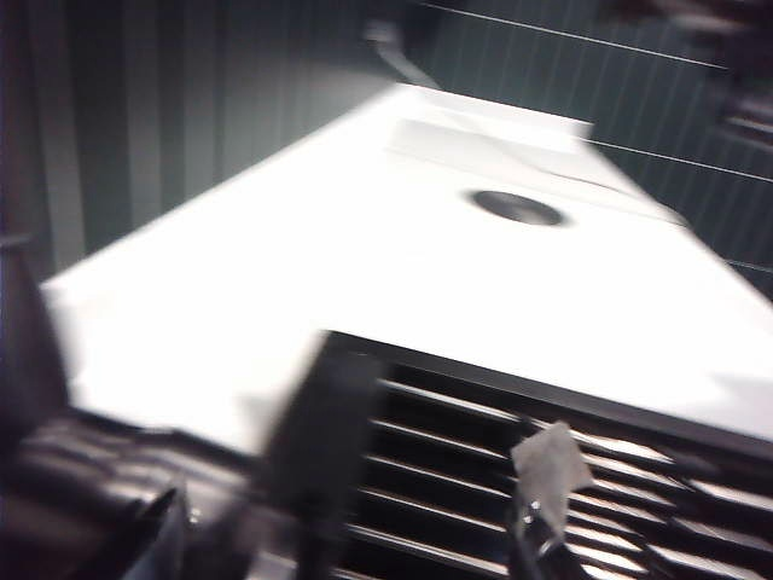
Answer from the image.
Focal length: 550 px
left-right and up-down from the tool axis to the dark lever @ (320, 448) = 32 millimetres to the left; 130 millimetres down
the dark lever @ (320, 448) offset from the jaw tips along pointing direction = 144 millimetres
